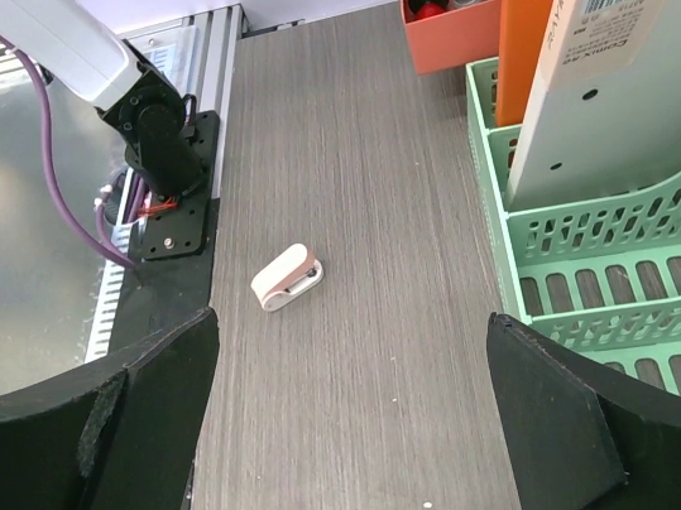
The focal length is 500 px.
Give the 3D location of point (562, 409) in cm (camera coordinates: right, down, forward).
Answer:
(4.2, 3.0, 9.2)

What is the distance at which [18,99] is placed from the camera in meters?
0.74

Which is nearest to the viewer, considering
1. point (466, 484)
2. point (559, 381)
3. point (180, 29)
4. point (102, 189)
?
point (559, 381)

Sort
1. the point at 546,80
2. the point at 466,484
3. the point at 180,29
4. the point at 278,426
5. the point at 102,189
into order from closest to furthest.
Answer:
1. the point at 546,80
2. the point at 466,484
3. the point at 278,426
4. the point at 102,189
5. the point at 180,29

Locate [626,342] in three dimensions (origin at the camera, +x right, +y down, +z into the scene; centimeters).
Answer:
(20.9, 6.4, 35.1)

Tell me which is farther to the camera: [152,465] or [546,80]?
[546,80]

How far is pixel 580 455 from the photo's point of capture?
0.09 meters

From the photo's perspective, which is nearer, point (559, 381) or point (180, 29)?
point (559, 381)

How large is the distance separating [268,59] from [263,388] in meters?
0.42

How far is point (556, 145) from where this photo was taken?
0.30 meters

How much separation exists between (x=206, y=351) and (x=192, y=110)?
0.50 meters

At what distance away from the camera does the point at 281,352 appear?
1.438ft

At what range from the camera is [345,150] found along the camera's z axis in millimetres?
533

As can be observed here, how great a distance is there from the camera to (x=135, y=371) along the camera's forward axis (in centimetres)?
9.8

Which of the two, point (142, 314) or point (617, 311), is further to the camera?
point (142, 314)

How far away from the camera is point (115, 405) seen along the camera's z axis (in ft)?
0.29

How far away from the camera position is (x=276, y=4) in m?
0.72

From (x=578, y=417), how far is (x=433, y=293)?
0.34m

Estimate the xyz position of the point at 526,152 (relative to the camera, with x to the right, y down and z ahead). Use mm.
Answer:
(114, -63, 301)

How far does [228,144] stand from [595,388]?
0.55m

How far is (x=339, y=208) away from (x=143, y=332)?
226 mm

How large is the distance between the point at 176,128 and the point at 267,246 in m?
0.14

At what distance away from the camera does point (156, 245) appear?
0.53 metres
